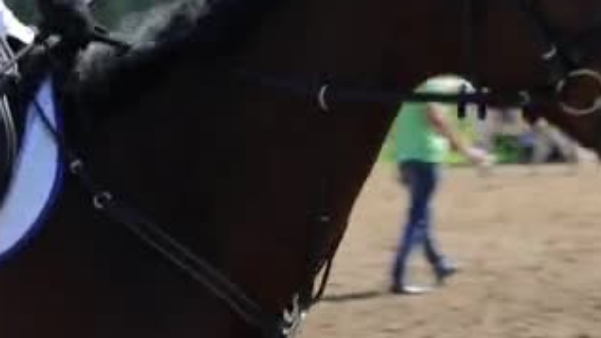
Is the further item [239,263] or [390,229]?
[390,229]

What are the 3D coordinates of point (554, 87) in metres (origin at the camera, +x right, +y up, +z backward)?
(0.59, 0.19, -9.07)

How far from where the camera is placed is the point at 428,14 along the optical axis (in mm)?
9465

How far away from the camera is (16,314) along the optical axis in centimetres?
956

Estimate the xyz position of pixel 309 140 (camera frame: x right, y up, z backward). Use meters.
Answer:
(0.02, 0.07, -9.74)

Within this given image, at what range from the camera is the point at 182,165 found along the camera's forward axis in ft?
32.3

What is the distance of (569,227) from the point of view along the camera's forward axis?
4676 centimetres

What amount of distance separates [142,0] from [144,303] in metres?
4.21

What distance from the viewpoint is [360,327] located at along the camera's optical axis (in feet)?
92.7

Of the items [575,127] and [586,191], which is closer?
[575,127]

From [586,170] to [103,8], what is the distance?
202ft

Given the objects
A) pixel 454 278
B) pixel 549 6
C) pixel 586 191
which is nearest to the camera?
pixel 549 6

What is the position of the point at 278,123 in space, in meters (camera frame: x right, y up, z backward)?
(-0.05, 0.11, -9.78)

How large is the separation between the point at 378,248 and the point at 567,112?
34.3 m

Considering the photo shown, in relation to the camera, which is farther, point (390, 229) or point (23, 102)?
point (390, 229)

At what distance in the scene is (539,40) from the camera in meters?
9.11

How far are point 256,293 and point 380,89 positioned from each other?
612 millimetres

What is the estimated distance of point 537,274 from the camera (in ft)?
113

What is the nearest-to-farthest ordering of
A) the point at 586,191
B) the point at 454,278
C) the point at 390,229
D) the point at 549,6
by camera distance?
the point at 549,6, the point at 454,278, the point at 390,229, the point at 586,191

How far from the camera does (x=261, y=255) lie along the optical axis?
977 cm

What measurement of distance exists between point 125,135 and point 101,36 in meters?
0.27

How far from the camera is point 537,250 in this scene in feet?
132

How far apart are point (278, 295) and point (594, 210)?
4244 centimetres
